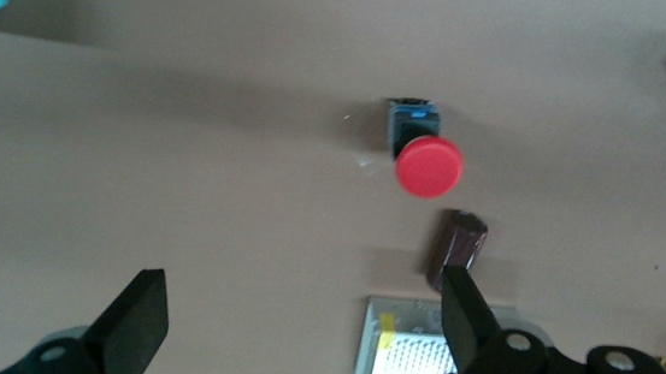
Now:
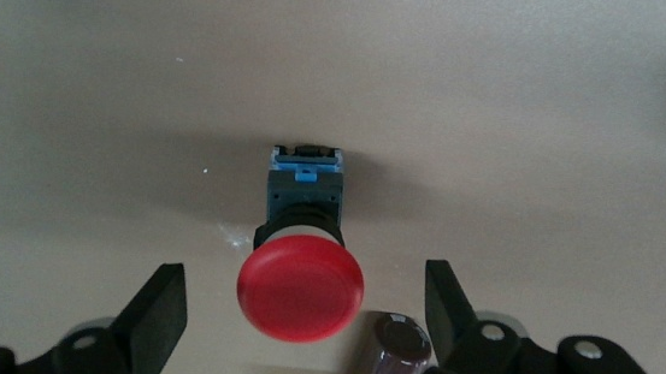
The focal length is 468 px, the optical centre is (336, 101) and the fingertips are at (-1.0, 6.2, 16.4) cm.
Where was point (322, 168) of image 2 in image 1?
[425, 110]
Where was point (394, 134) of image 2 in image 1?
[462, 90]
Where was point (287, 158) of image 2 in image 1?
[401, 105]
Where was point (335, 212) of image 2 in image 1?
[436, 134]
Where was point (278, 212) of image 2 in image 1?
[406, 133]
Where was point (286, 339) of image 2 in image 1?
[421, 195]
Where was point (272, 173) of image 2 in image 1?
[397, 113]
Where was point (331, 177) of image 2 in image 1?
[432, 114]
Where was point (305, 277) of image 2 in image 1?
[435, 157]
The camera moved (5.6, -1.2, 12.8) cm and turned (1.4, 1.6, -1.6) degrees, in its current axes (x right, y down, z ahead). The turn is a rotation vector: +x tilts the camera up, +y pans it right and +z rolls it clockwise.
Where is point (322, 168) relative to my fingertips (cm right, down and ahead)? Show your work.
Match in image 1: (425, 110)
Lens distortion: small
Without the rotation = (425, 110) rotated by (-1.4, -1.6, 1.6) degrees = (411, 124)
Disparity in x = 411 - 322 = 89 px
Pixels from centre = 411 - 336 = 75 px
Depth = (focal length * move right - pixels from centre * move ahead) / disparity = (468 * 5.6 - 75 * 12.8) / 89 = (2620.8 - 960) / 89 = 1660.8 / 89 = 18.7 cm
Right of the camera = (x - centre x) * depth / focal length = (322 - 336) * 18.7 / 468 = -0.6 cm
Down from the camera = (y - centre y) * depth / focal length = (168 - 101) * 18.7 / 468 = 2.7 cm
From the fingertips = (right, down, depth) - fingertips = (-0.6, 2.7, 18.7) - (-1.0, 6.2, 16.4) = (0.4, -3.5, 2.3) cm
If I closed now, would that point be between the fingertips? no
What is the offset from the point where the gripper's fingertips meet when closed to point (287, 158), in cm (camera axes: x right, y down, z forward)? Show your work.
Match in image 1: (401, 105)
Lens distortion: small
Without the rotation = (401, 105) rotated by (-1.4, -1.6, 1.6) degrees = (387, 118)
Disparity in x = 387 - 287 = 100 px
Pixels from centre = 387 - 336 = 51 px
Depth = (focal length * move right - pixels from centre * move ahead) / disparity = (468 * 5.6 - 51 * 12.8) / 100 = (2620.8 - 652.8) / 100 = 1968 / 100 = 19.7 cm
Right of the camera = (x - centre x) * depth / focal length = (287 - 336) * 19.7 / 468 = -2.1 cm
Down from the camera = (y - centre y) * depth / focal length = (158 - 101) * 19.7 / 468 = 2.4 cm
From the fingertips = (right, down, depth) - fingertips = (-2.1, 2.4, 19.7) - (-1.0, 6.2, 16.4) = (-1.1, -3.8, 3.3) cm
If I closed now, would that point be between the fingertips? no
